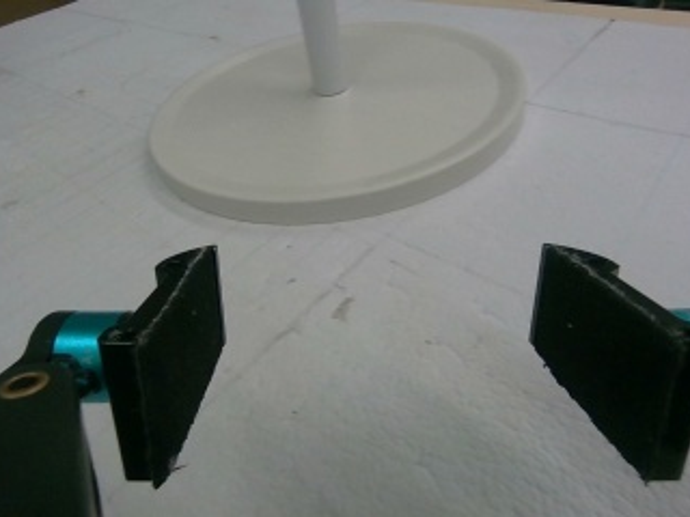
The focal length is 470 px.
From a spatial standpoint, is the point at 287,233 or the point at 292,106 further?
the point at 292,106

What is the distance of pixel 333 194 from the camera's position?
0.193 m

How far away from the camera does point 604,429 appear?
0.078 meters

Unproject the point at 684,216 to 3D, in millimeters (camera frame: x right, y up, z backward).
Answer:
(126, 16, -177)

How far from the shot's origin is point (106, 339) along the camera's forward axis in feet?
0.215

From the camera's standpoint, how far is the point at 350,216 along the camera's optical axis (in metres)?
0.196

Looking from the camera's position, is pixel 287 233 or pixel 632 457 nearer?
pixel 632 457

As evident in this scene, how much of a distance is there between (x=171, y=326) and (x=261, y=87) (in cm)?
23.7

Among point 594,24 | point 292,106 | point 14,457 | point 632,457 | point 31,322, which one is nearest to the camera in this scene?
point 14,457

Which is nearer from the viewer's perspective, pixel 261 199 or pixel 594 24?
pixel 261 199

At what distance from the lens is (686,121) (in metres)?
0.222

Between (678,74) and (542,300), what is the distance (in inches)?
9.34

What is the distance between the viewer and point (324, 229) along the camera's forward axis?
196 mm

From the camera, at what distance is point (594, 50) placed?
0.949 ft

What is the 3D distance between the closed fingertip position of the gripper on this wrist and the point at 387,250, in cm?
7.1

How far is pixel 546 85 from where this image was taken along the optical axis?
26.5cm

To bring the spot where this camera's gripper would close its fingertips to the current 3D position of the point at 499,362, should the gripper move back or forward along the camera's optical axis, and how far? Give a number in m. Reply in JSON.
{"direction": "forward", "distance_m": 0.029}

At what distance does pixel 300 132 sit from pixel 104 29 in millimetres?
367

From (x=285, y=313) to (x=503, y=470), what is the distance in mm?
83

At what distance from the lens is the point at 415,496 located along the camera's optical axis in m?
0.117

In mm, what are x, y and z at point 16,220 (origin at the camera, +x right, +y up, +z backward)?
(-165, 19, -228)

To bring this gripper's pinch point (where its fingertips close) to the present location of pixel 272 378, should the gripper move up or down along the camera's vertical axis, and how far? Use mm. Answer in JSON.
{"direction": "down", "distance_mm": 31}

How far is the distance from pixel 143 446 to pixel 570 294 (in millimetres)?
75

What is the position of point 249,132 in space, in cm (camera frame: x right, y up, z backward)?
(-5.0, 6.5, -24.1)

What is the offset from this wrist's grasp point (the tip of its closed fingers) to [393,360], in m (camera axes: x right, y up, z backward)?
(0.010, -0.025, -0.034)

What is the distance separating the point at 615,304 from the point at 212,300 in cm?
7.1

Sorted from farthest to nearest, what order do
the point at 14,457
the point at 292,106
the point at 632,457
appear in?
1. the point at 292,106
2. the point at 632,457
3. the point at 14,457
